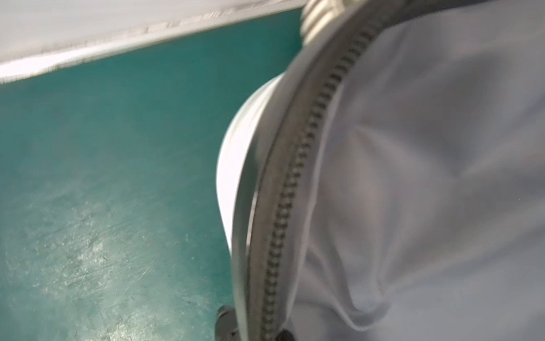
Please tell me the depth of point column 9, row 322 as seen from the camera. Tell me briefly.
The camera depth at point column 9, row 322 is 0.223 m.

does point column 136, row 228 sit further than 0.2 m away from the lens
Yes.

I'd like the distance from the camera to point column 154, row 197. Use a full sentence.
Point column 154, row 197 appears at a camera distance of 0.254 m.

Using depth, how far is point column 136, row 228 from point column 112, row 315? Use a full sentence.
The direct distance between point column 136, row 228 and point column 112, row 315 works out to 0.073 m.

